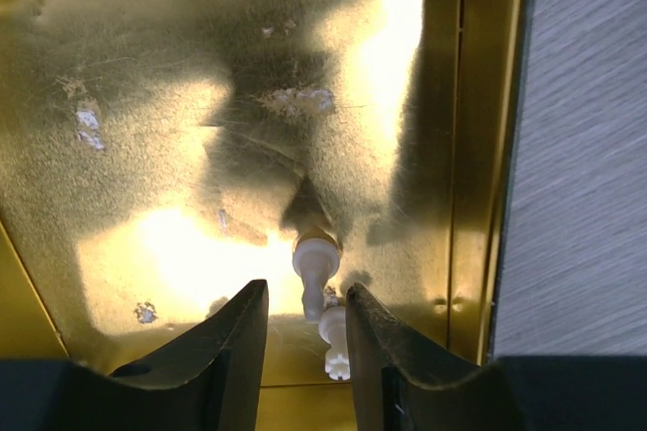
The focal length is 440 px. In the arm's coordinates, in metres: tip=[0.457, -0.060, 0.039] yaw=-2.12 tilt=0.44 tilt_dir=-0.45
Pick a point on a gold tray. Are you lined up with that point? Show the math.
Gold tray: at (141, 132)
Spot straight below the gripper: (304, 286)
Error right in the picture: about -0.055 m
Error up in the picture: about 0.050 m
Picture right, in the arm's axes = (cos(yaw), sin(yaw)) = (cos(-2.12), sin(-2.12)) = (-0.522, -0.853)
Picture up, in the arm's axes = (-sin(yaw), cos(yaw)) = (0.853, -0.522)
Move = error right * picture right + error up * picture up = -0.055 * (-0.522, -0.853) + 0.050 * (0.853, -0.522) = (0.071, 0.021) m
Goal = tip + move = (0.457, -0.060) + (0.071, 0.021) = (0.528, -0.039) m
Length of the move = sqrt(0.071^2 + 0.021^2) = 0.074 m
Lined up (within 0.02 m)? 0.074 >= 0.02, so no
